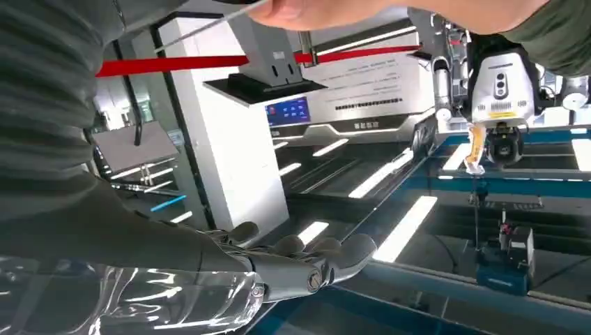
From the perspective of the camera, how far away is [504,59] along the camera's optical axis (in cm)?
150.0

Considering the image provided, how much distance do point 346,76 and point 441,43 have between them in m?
5.04

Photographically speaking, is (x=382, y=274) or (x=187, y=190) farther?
(x=187, y=190)

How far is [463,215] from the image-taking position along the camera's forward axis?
334.2cm

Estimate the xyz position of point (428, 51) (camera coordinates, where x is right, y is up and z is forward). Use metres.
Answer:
(1.217, 1.091, 2.746)

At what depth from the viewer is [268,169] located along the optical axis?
3.89 meters

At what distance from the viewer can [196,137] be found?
3.43m

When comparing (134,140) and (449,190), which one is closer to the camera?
(134,140)

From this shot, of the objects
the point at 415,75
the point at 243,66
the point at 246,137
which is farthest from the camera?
the point at 415,75

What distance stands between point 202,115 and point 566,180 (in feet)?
13.57

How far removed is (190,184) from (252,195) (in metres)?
0.80

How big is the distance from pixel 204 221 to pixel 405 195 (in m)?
2.58

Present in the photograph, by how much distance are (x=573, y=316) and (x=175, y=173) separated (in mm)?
3890

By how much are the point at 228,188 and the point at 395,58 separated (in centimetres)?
459.1

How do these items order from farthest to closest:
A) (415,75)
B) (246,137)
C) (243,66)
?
(415,75), (246,137), (243,66)

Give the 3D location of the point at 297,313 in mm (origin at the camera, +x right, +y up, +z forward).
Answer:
(11, -1156, 2412)

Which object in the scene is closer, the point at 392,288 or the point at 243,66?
the point at 243,66

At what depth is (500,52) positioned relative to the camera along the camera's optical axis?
4.993 ft

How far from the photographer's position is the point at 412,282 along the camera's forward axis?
2354 millimetres

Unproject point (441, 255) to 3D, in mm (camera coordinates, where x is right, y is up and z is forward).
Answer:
(1385, -819, 2858)

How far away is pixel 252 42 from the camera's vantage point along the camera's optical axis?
3.892 ft

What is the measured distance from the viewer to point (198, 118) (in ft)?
10.74

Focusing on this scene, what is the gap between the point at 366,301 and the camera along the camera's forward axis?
2.23 metres
